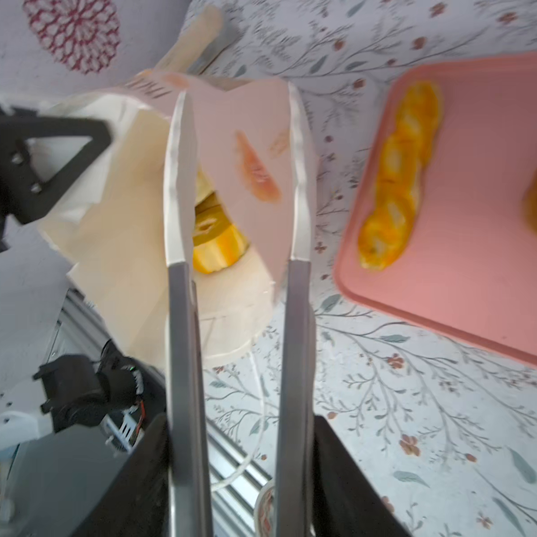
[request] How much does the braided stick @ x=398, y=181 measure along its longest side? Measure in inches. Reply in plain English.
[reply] The physical length of the braided stick @ x=398, y=181 comes to roughly 7.8 inches.
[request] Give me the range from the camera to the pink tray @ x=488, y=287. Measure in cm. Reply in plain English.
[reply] In this image, the depth of the pink tray @ x=488, y=287 is roughly 28.3 centimetres.
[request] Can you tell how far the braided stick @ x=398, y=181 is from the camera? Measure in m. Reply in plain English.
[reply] Along the camera's viewing axis, the braided stick @ x=398, y=181 is 0.319 metres out.
